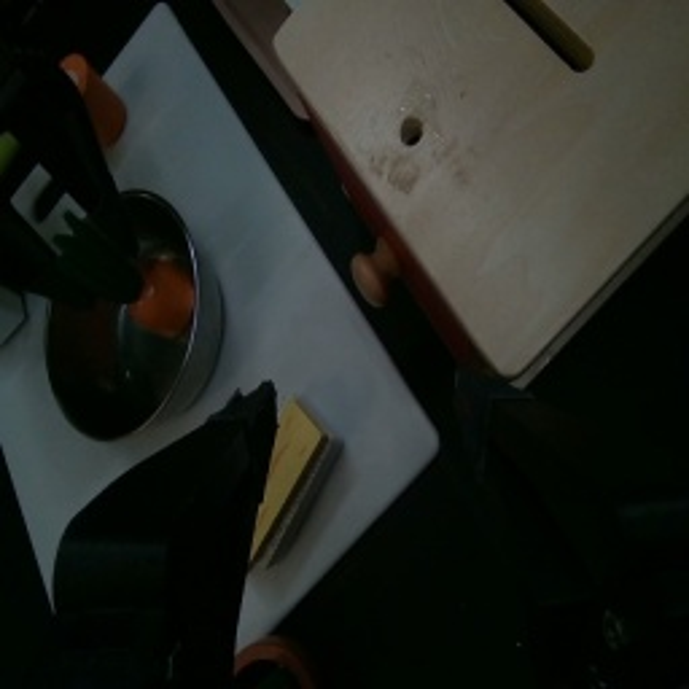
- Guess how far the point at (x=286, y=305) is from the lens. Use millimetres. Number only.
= 266
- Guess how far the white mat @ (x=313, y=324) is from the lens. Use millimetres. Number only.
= 259
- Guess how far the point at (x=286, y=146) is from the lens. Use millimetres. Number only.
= 290
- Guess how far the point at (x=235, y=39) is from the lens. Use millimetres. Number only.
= 320
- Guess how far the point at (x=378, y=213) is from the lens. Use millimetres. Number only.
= 163
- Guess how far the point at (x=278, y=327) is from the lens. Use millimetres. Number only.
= 265
